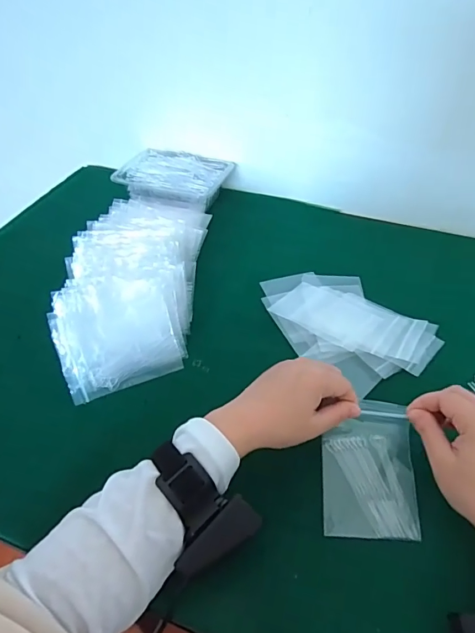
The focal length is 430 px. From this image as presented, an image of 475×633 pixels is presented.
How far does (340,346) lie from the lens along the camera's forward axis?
49.3 cm

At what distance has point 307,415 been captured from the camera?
1.200 feet

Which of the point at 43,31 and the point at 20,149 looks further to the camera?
the point at 20,149

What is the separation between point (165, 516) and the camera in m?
0.32

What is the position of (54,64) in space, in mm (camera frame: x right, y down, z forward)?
(-406, -561, 956)

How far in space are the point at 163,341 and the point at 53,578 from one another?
241 mm

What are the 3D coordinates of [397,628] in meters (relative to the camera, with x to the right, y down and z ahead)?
(0.155, 0.301, 0.416)

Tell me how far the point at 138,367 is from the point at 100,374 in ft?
0.14

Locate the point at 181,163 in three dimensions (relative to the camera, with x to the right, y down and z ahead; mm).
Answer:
(-92, -252, 710)

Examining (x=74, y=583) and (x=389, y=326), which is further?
(x=389, y=326)

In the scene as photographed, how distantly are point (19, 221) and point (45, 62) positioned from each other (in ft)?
1.50

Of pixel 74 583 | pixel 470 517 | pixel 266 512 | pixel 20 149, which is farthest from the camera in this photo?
pixel 20 149

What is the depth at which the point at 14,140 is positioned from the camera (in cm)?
100.1

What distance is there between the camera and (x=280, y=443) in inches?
14.50

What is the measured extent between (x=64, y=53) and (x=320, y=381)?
3.210 ft

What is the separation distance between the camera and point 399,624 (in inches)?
16.42

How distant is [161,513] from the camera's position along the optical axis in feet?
1.06

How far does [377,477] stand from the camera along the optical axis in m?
0.38

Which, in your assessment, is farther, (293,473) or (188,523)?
(293,473)

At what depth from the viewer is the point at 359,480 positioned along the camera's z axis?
0.38 meters

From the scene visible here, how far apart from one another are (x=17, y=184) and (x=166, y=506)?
996 millimetres

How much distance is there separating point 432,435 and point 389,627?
0.684 ft

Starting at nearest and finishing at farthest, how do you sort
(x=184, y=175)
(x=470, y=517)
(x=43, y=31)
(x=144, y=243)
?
(x=470, y=517) < (x=144, y=243) < (x=184, y=175) < (x=43, y=31)
